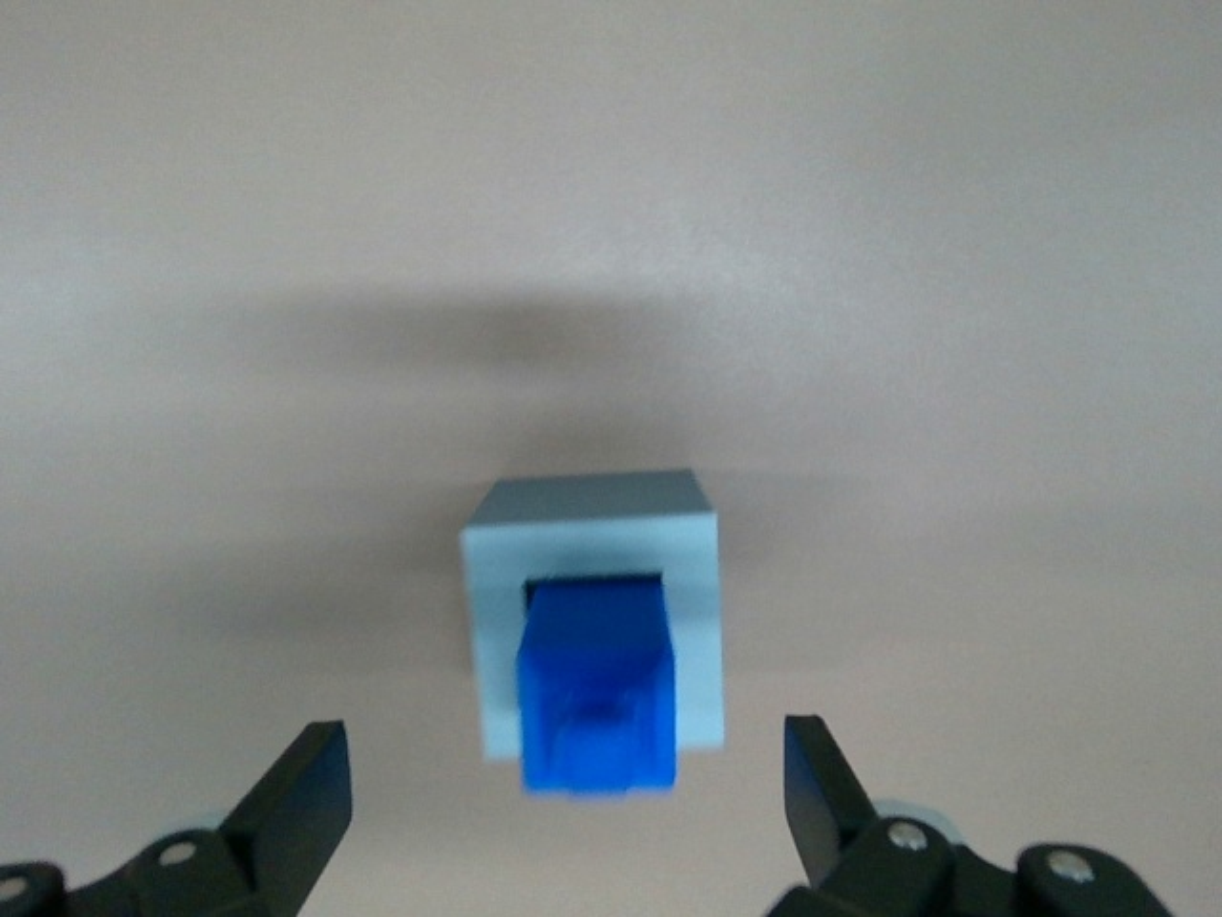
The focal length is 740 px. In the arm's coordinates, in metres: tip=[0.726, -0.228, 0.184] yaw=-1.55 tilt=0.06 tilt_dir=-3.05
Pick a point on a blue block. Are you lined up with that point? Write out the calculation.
Blue block: at (596, 658)
Where the gripper would land: (592, 552)
Error right in the image ≈ 0.003 m
Error up in the image ≈ -0.014 m
Image right, in the arm's axes = (cos(yaw), sin(yaw)) = (cos(-1.55), sin(-1.55)) = (0.021, -1.000)
Image up, in the arm's axes = (-sin(yaw), cos(yaw)) = (1.000, 0.021)
Move = error right × image right + error up × image up = 0.003 × (0.021, -1.000) + (-0.014) × (1.000, 0.021) = (-0.014, -0.003) m
New position = tip + move = (0.726, -0.228) + (-0.014, -0.003) = (0.712, -0.231) m
Length of the move = √((-0.014)² + (-0.003)²) = 0.014 m
Lined up (within 0.02 m)? 0.014 < 0.02, so yes
